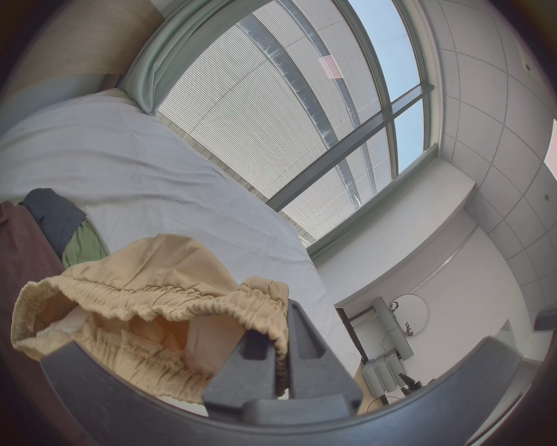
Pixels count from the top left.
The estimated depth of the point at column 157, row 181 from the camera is 0.43 m.
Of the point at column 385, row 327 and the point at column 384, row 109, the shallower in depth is the point at column 384, row 109.
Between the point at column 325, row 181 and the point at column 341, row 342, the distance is 1.42 m.
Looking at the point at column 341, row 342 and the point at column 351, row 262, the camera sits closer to the point at column 341, row 342.
